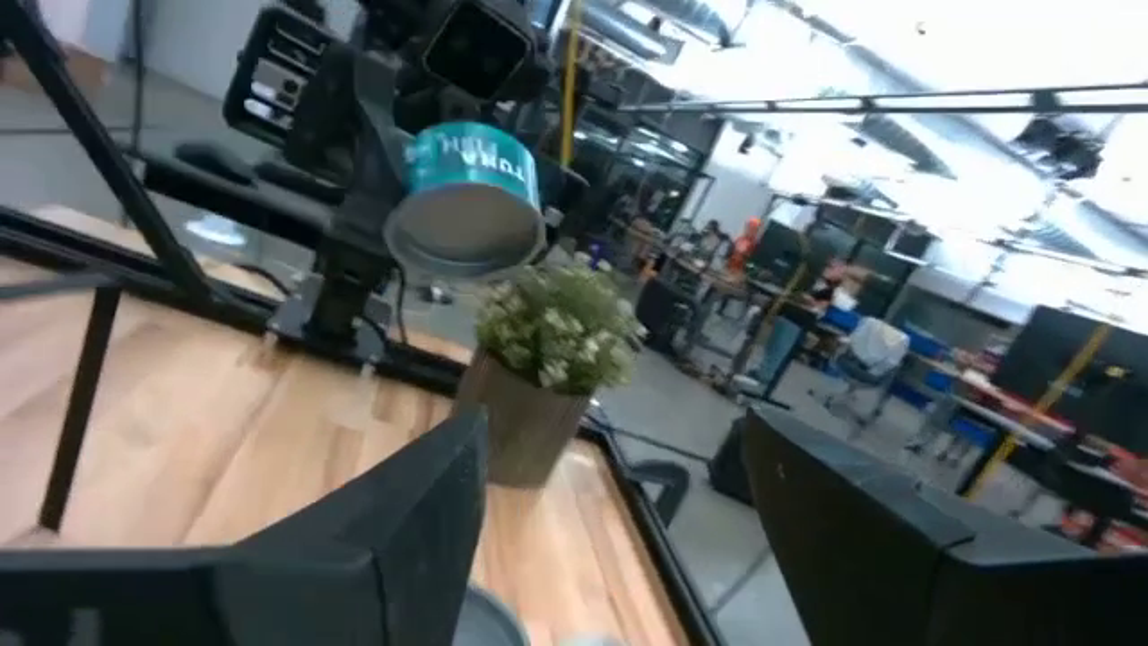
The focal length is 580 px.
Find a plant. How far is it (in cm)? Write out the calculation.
Location: (560, 329)
Edges: (540, 384), (580, 265)
Span in the image = √((580 − 540)² + (384 − 265)²) = 126 px
Physical span ≈ 11.6 cm
Distance = focal length × physical span ÷ span in the image = 580 × 11.6 ÷ 126 = 53.4 cm
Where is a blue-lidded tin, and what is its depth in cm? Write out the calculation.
Location: (463, 230)
Edges: (464, 122), (464, 277)
Span in the image = 277 − 122 = 155 px
Physical span ≈ 6.7 cm
Distance = focal length × physical span ÷ span in the image = 580 × 6.7 ÷ 155 = 25.1 cm
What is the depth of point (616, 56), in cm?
495.1
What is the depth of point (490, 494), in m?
0.550
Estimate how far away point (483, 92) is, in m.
0.317
